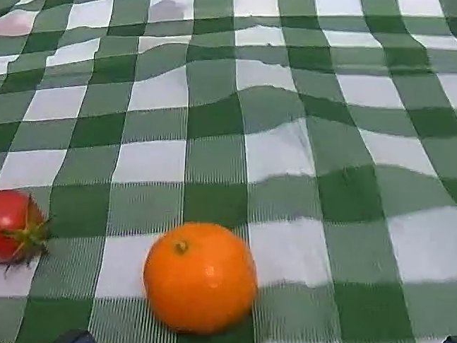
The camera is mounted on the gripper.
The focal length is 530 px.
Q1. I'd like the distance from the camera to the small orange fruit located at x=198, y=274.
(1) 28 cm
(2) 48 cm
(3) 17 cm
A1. 3

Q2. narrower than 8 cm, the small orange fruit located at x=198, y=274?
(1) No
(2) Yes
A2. 2

